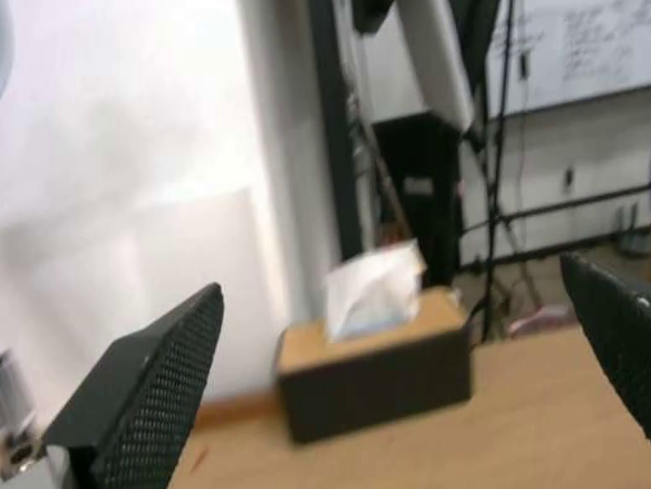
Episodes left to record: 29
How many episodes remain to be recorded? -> There are 29 episodes left to record.
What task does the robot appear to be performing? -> Possibly reaching toward a tissue box
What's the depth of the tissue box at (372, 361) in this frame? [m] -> ~0.465 m
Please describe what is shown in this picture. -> The blurry picture shows a tissue box with a tissue protruding from its top on a light wooden table, with dark gripper fingers at either side and a whiteboard and dark equipment in the background.
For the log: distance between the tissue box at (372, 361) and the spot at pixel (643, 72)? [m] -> ~2.506 m
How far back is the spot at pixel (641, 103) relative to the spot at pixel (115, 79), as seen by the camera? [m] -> ~1.815 m
